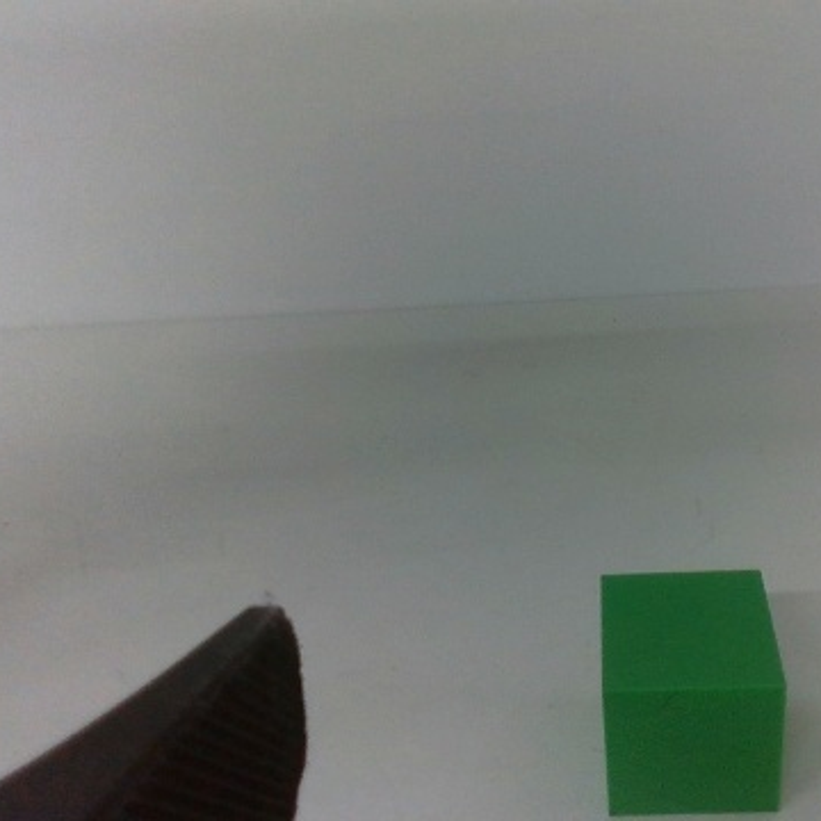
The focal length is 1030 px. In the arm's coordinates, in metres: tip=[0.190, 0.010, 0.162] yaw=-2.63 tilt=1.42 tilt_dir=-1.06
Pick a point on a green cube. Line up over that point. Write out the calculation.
Green cube: at (689, 683)
Where the gripper would land: below the image
Offset right in the image ≈ 0.027 m
Offset up in the image ≈ 0.127 m
Image right, in the arm's axes = (cos(yaw), sin(yaw)) = (cos(-2.63), sin(-2.63)) = (-0.872, -0.490)
Image up, in the arm's axes = (-sin(yaw), cos(yaw)) = (0.490, -0.872)
Move = offset right × image right + offset up × image up = 0.027 × (-0.872, -0.490) + 0.127 × (0.490, -0.872) = (0.039, -0.124) m
New position = tip + move = (0.190, 0.010) + (0.039, -0.124) = (0.229, -0.114) m
Distance to move = √(0.039² + (-0.124)²) = 0.130 m
Lined up before moving (within 0.02 m)? 0.130 ≥ 0.02, so no
